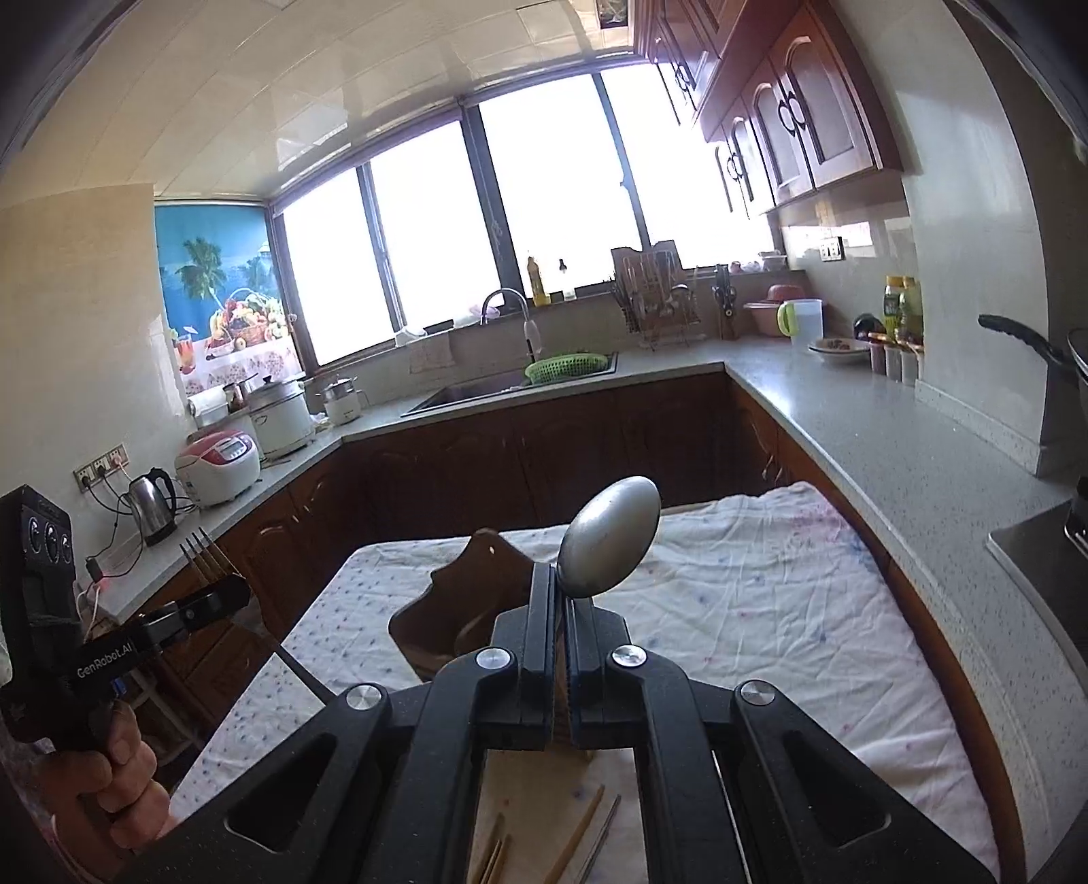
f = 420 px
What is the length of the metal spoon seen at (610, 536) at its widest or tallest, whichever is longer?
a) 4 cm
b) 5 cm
a
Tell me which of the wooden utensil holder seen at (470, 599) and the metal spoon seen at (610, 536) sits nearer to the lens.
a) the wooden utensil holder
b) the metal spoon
b
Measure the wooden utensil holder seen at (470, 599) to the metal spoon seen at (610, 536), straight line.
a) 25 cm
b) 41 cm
a
